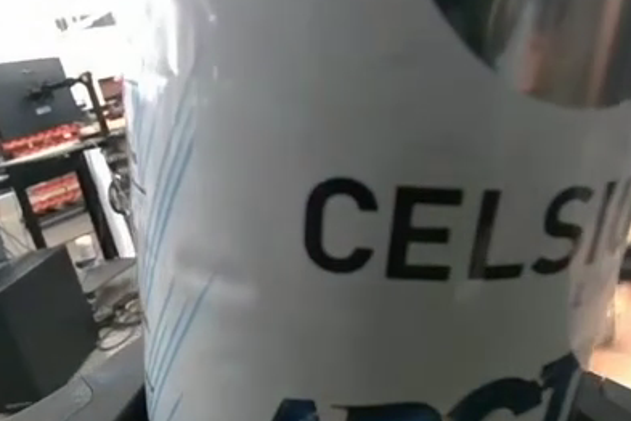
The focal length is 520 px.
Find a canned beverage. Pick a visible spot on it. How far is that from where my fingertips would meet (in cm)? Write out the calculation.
Where the fingertips would meet: at (325, 335), depth ≈ 11.0 cm
Canned beverage: at (395, 103), depth ≈ 4.7 cm
Forward = object depth - fingertip depth = 4.7 - 11.0 = -6.3 cm
Right of the fingertips ≈ 0.1 cm
Down from the fingertips ≈ -3.2 cm
Total distance = sqrt(forward^2 + right^2 + down^2) = sqrt((-6.3)^2 + 0.1^2 + (-3.2)^2) = 7.1 cm
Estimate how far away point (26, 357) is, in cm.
212.7
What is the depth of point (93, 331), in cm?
269.2
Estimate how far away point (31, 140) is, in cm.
294.9
